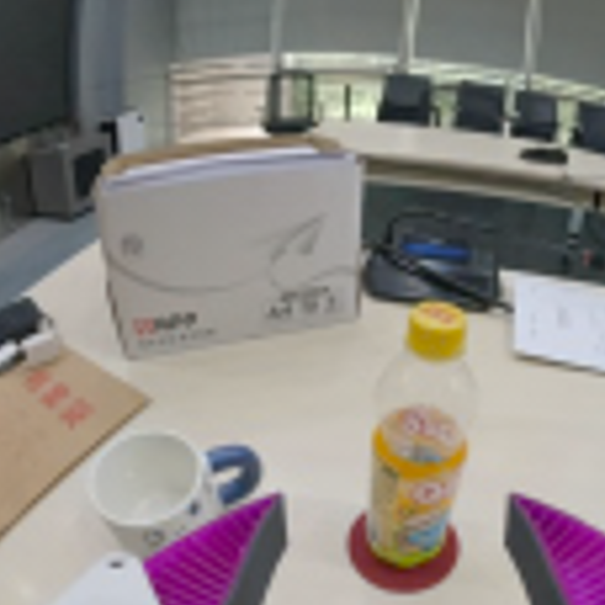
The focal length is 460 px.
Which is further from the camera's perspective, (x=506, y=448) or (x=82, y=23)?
(x=82, y=23)

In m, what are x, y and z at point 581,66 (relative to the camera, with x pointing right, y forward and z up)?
(3.020, 4.119, 2.822)

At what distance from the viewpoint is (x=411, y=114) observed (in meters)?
4.30

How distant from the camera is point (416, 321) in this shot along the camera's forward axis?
0.736 feet

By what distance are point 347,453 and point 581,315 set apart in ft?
1.42

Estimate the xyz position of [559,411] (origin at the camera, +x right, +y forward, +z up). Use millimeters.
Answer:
(283, 451, -121)

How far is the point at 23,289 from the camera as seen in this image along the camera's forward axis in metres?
2.54

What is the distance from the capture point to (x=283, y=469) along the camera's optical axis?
41.4cm

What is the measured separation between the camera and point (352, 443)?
44.0 cm

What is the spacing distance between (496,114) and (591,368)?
4.53 m

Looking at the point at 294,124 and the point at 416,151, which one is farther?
the point at 294,124

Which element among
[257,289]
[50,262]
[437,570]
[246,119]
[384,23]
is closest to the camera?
[437,570]

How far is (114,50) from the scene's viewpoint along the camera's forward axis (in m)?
3.76

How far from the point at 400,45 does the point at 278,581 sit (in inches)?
203.19

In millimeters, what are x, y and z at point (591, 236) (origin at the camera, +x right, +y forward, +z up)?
(1342, 1871, 337)

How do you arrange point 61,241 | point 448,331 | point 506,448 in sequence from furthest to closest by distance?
point 61,241, point 506,448, point 448,331

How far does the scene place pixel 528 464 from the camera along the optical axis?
0.39 metres

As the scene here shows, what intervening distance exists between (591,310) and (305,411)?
1.556 ft

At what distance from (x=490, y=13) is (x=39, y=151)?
15.356 feet

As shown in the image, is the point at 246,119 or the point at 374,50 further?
the point at 246,119

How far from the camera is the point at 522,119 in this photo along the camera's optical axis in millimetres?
4313

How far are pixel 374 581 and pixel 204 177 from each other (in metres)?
0.42

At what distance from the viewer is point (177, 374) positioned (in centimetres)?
54.7
